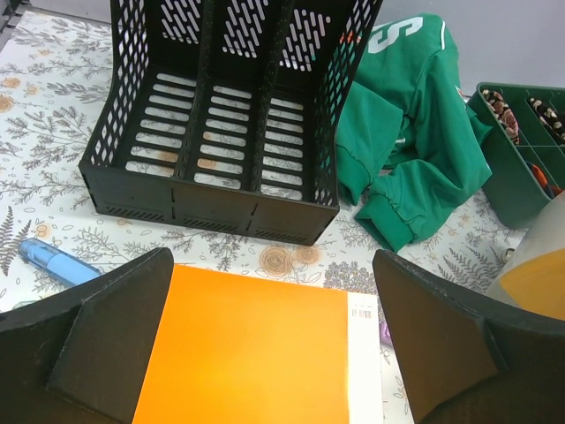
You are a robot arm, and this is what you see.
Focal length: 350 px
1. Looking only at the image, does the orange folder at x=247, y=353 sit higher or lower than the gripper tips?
In the image, the orange folder at x=247, y=353 appears lower than the gripper tips.
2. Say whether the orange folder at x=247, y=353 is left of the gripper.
yes
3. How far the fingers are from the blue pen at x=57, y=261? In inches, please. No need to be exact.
Estimated at 11 inches.
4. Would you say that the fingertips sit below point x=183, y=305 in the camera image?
No.
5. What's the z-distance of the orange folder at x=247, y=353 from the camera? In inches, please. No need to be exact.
It's roughly 13 inches from the lens.
